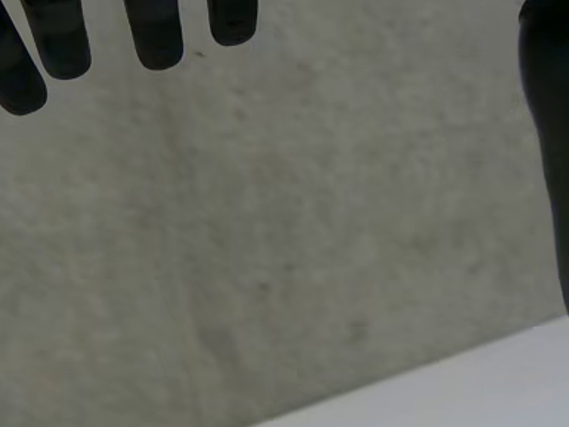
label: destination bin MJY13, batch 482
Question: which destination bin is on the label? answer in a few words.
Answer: bin MJY13

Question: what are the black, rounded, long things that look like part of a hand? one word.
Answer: fingers

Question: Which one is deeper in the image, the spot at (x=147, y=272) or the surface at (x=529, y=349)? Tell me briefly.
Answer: Looks like the surface at (x=529, y=349).

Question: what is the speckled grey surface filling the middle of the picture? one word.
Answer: floor

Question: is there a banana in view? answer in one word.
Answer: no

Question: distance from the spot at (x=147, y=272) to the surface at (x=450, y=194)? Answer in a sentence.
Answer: That's roughly 42.3cm.

